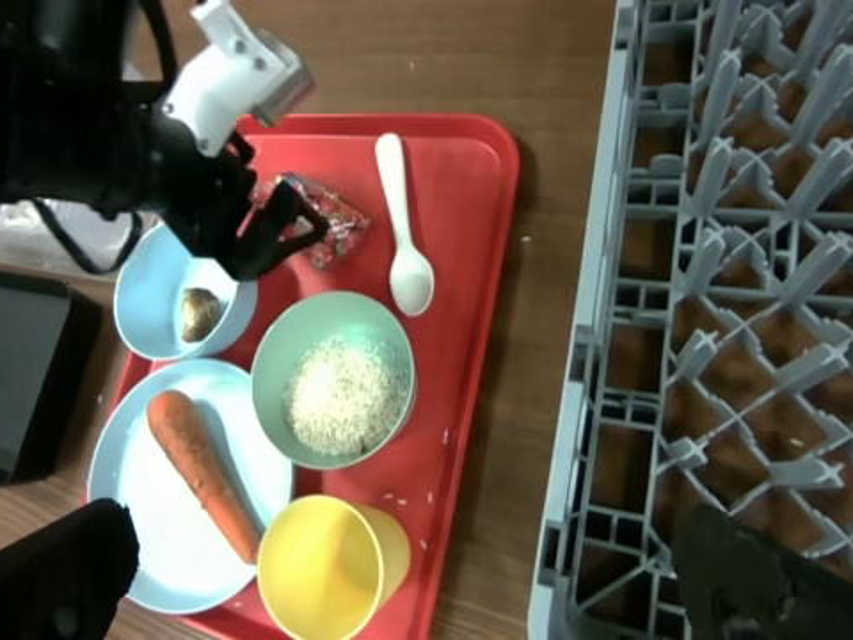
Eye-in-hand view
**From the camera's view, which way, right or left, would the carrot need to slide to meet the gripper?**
right

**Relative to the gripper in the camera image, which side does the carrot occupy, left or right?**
left

